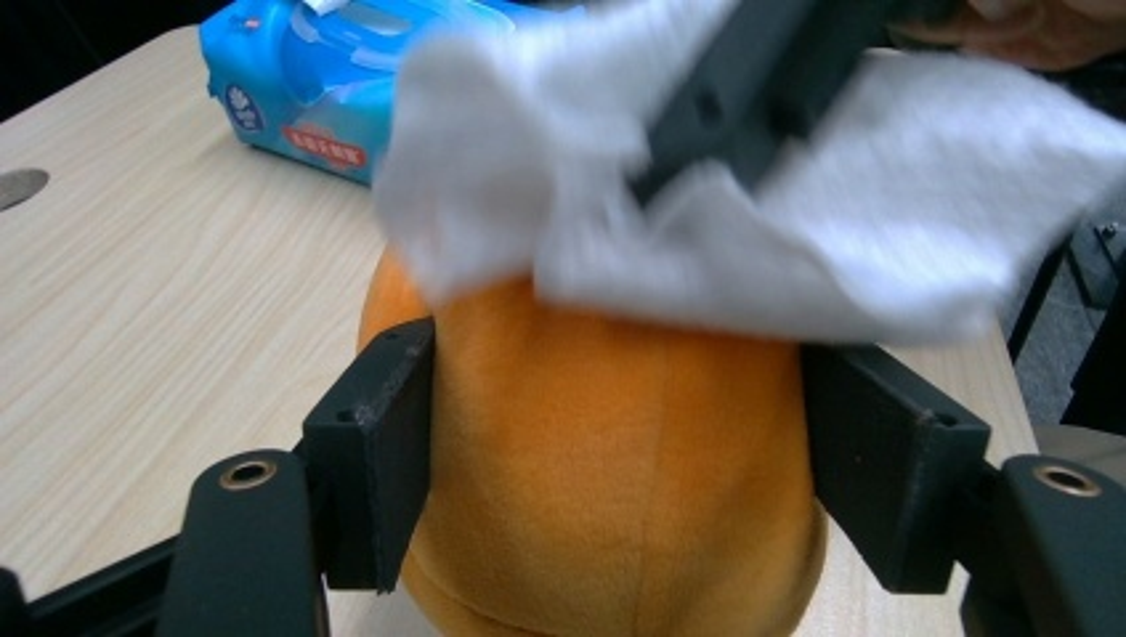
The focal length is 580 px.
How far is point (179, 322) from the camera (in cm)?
25.0
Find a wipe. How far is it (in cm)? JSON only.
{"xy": [875, 248], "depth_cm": 7.5}
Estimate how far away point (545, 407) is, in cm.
8.0
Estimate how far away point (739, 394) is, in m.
0.081
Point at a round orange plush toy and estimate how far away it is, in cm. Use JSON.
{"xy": [622, 521], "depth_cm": 7.6}
